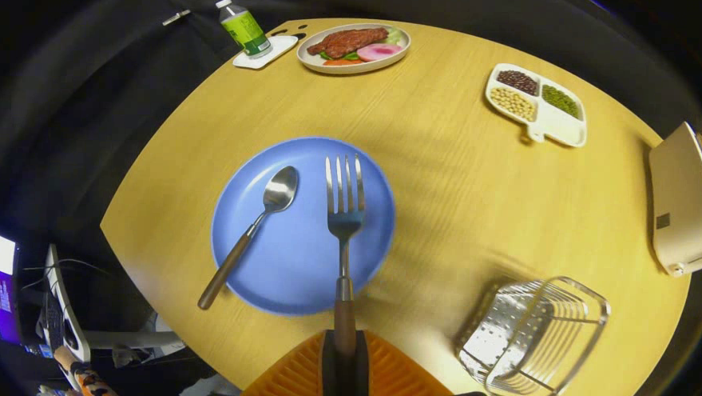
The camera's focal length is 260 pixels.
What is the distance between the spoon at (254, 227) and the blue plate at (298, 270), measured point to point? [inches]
2.8
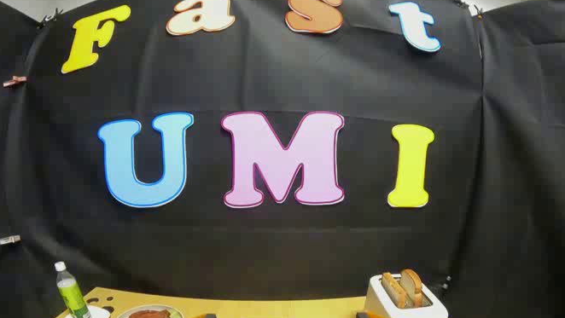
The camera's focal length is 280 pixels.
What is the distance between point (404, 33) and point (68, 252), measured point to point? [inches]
57.1
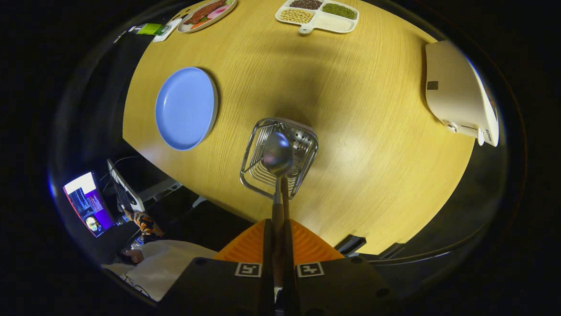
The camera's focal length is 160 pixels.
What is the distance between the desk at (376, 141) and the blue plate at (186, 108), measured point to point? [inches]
15.0
